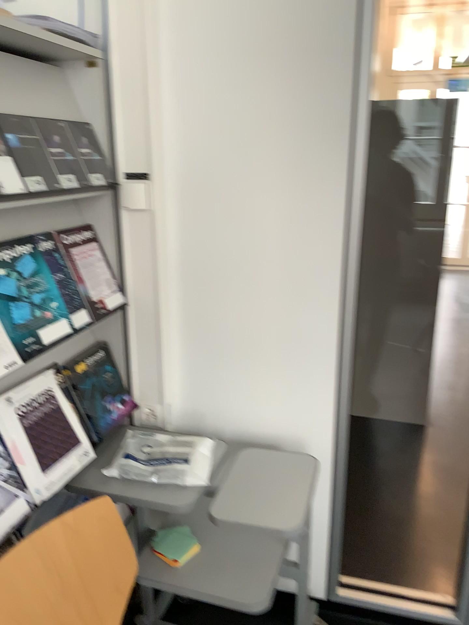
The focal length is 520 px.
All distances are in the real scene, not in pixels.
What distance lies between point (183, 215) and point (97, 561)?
0.99m

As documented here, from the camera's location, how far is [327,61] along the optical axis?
4.56 feet

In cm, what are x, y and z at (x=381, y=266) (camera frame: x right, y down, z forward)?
(87, -23, 304)

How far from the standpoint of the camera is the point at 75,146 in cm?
136

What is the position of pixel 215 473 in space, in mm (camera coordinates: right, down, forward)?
(-53, 484, 1493)

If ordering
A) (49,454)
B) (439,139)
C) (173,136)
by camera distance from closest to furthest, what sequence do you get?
(49,454) < (173,136) < (439,139)

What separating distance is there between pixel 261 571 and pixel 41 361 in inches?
32.0

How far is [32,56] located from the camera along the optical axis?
132 centimetres

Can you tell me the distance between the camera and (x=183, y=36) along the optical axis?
149 centimetres

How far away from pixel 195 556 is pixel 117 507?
0.38 meters

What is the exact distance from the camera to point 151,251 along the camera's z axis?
64.4 inches

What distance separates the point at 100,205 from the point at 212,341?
56 centimetres

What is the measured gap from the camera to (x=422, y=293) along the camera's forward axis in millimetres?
3025

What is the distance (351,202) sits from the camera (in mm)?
1467

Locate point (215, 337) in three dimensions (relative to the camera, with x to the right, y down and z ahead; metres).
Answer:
(-0.06, 0.10, 1.71)

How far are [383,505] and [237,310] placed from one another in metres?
1.45

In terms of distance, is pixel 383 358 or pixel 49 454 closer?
pixel 49 454

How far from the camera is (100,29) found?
4.99 ft

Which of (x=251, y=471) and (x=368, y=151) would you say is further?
(x=368, y=151)

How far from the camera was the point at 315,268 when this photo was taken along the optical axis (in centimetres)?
155

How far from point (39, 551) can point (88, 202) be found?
0.94 meters

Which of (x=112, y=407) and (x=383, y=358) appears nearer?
(x=112, y=407)

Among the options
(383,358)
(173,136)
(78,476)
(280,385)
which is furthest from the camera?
(383,358)
